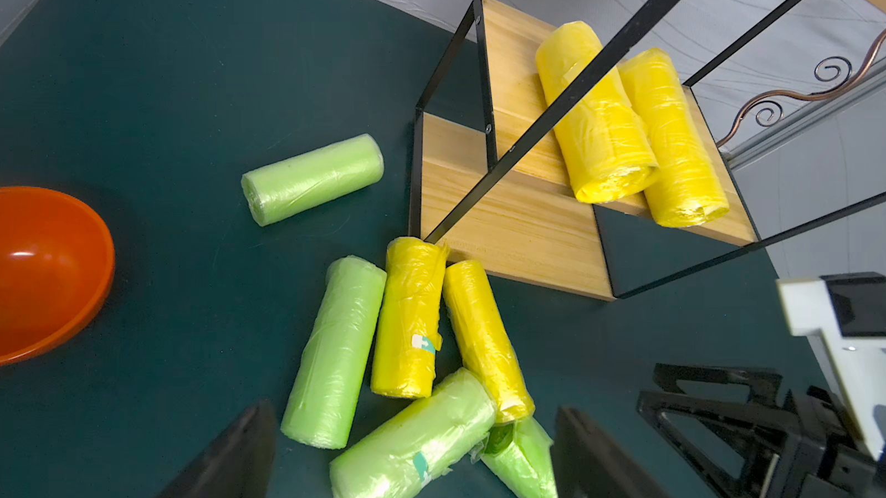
Along the image's horizontal, which way should someone push the outermost yellow roll at pixel x=489, y=358 to move it toward the light green roll at pixel x=319, y=175, right or left? Return JSON. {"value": "left"}
With x increasing to the right across the image, is the x-coordinate of the outermost yellow roll at pixel x=489, y=358 greater than that of the light green roll at pixel x=319, y=175? Return JSON. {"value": "yes"}
Sweeping upward from the bottom border of the picture, would the outermost yellow roll at pixel x=489, y=358 be reached after the light green roll at pixel x=319, y=175? Return JSON. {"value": "no"}
